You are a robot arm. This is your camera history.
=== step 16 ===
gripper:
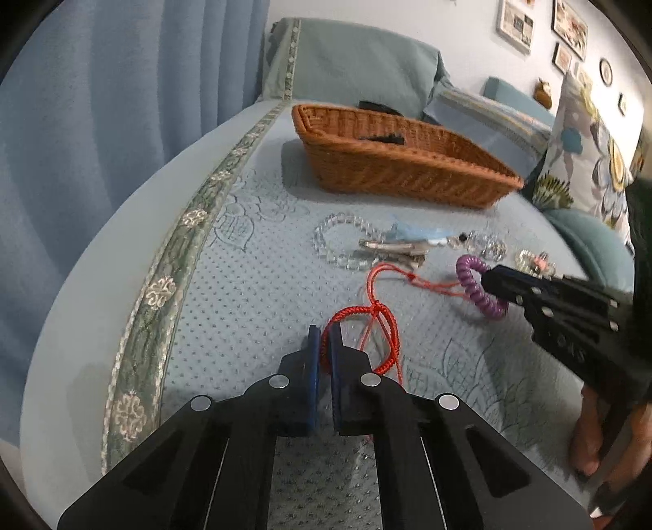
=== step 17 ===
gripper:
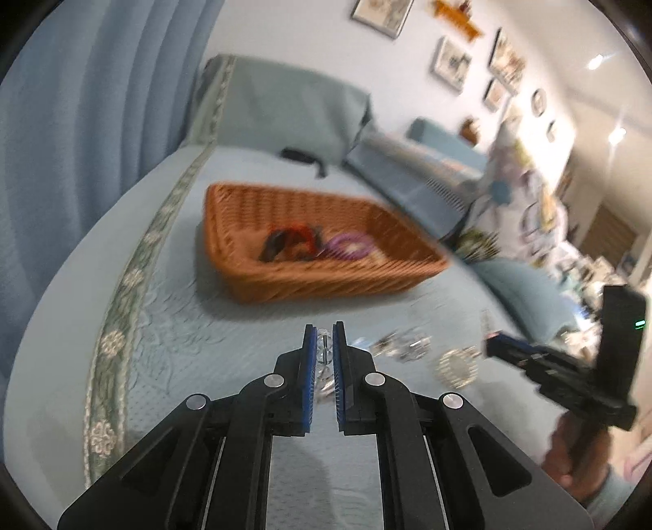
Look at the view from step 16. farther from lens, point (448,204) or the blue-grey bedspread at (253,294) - Point (448,204).
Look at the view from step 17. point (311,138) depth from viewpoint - 102.3 cm.
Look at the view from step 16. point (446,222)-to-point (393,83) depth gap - 63.7 cm.
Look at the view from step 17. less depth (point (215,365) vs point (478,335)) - Point (215,365).
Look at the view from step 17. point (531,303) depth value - 38.8 cm.
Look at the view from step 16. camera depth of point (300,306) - 14.8 cm.
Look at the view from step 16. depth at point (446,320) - 15.1 cm.
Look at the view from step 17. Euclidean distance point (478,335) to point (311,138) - 103.7 cm.
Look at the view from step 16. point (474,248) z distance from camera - 21.6 cm.
